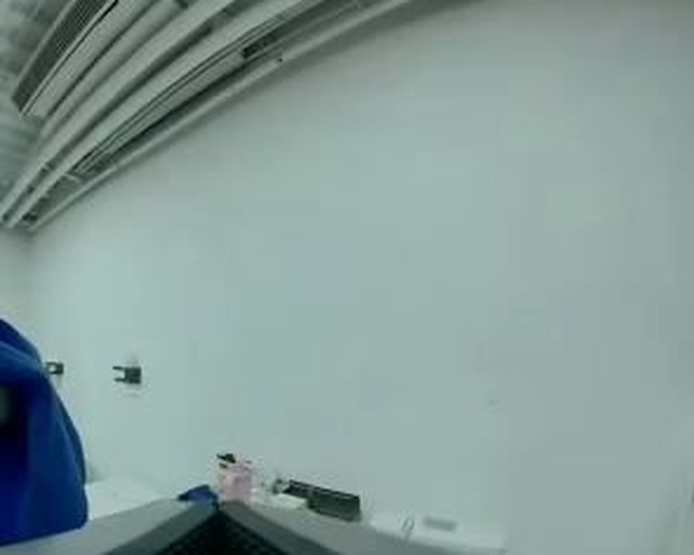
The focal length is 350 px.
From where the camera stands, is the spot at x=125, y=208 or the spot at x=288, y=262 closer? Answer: The spot at x=288, y=262
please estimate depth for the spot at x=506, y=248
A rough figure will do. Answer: 45 inches
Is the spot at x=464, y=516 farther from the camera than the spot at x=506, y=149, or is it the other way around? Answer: The spot at x=506, y=149
